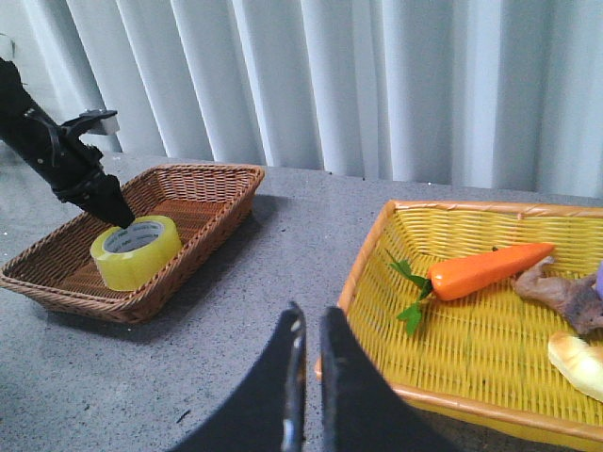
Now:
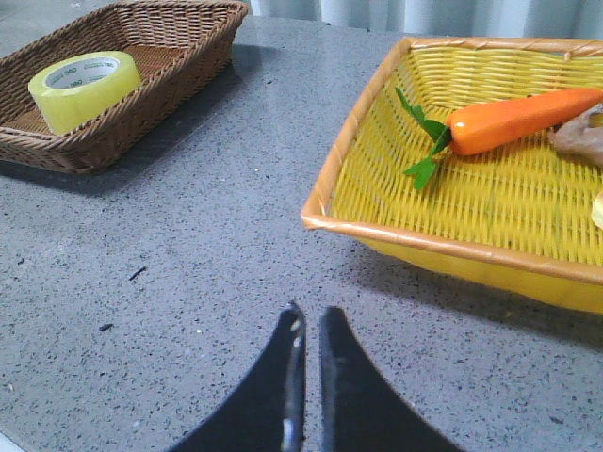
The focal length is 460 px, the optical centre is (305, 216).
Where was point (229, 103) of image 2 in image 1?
[251, 250]
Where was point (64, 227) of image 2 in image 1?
[120, 374]
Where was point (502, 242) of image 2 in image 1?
[478, 381]
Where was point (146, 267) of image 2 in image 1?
[190, 410]
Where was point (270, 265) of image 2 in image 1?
hidden
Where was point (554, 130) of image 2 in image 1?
[516, 277]
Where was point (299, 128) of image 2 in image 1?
[310, 274]
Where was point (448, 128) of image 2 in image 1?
[429, 280]
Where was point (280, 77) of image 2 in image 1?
[292, 225]
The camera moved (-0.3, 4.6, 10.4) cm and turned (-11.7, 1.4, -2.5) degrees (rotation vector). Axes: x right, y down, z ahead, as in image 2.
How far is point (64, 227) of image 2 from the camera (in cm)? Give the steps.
Match in image 1: (120, 374)
Lens distortion: small
Corrected for the turn = (120, 374) rotated by (11.7, -1.4, 2.5) degrees = (111, 268)
Parallax in x = 111 - 64 = 47 px
Pixels from centre = 111 - 305 = -194 px
Depth = (focal length · move right - pixels from centre · move ahead) / parallax = (460 · (-0.3) - (-194) · 10.4) / 47 = (-138 - (-2017.6)) / 47 = 1879.6 / 47 = 40.0 cm
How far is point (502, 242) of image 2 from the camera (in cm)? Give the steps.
Match in image 1: (478, 381)
Lens distortion: small
Corrected for the turn = (478, 381) rotated by (11.7, -1.4, 2.5) degrees = (452, 287)
Parallax in x = 452 - 502 = -50 px
Pixels from centre = 452 - 305 = 147 px
Depth = (focal length · move right - pixels from centre · move ahead) / parallax = (460 · (-0.3) - 147 · 10.4) / (-50) = (-138 - 1528.8) / (-50) = -1666.8 / (-50) = 33.3 cm
